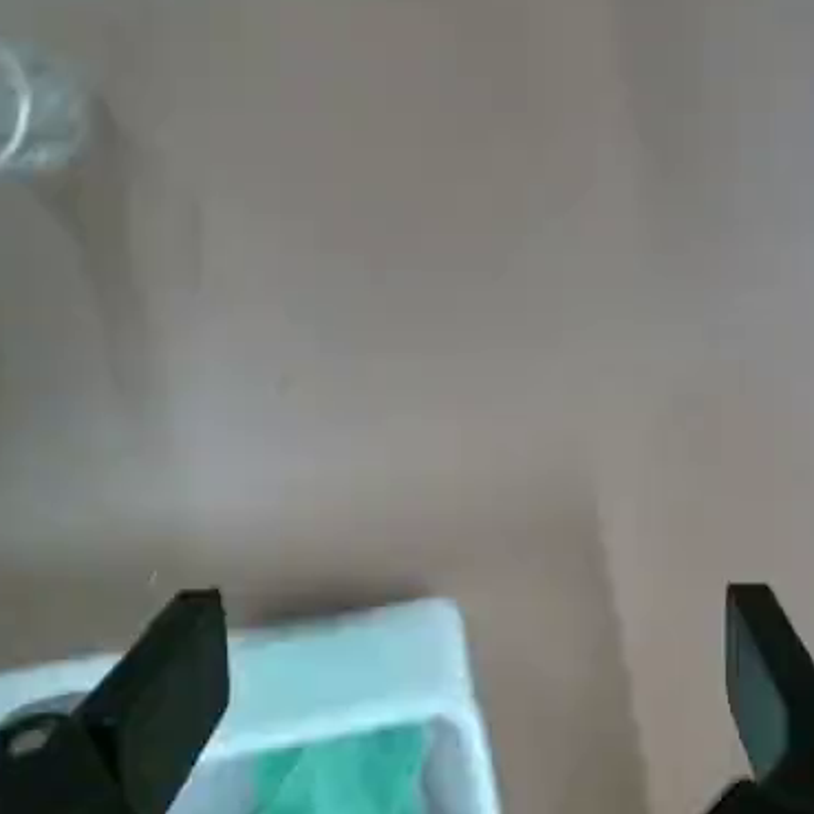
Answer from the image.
Prompt: Going 10 in along the direction the fingers point: short of the green cloth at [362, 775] still? (Y/N)
Response: N.

Prompt: up/down in my cam frame to face the green cloth
Tell me briefly.
Response: That's a move down.

Prompt: Is the green cloth found on the right side of the jaws from the camera's view? (Y/N)
Response: N.

